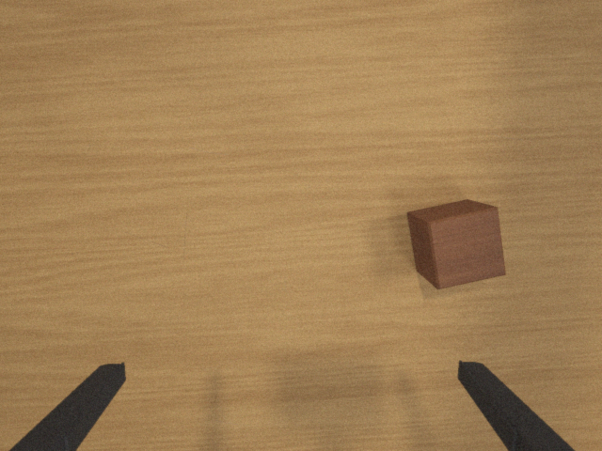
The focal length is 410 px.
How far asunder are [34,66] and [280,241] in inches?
6.01

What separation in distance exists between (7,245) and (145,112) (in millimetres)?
104

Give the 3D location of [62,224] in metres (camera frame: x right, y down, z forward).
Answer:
(-0.128, -0.001, 0.222)

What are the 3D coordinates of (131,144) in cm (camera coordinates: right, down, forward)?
(-8.9, -4.3, 21.6)

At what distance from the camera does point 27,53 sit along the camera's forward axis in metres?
0.206

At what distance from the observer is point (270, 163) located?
22.1cm

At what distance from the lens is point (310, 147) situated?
221mm

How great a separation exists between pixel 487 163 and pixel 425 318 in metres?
0.094

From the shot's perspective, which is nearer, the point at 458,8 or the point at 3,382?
the point at 458,8

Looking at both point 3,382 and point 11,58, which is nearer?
point 11,58

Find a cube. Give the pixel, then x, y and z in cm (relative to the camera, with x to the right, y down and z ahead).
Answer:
[457,242], at (7.5, 0.8, 19.8)

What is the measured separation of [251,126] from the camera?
0.713ft

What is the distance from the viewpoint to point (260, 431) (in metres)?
0.250

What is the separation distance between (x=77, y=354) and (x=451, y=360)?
21.8 centimetres

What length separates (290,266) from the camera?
232mm

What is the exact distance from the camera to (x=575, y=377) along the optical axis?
0.253 m

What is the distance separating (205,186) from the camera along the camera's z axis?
22.2 cm
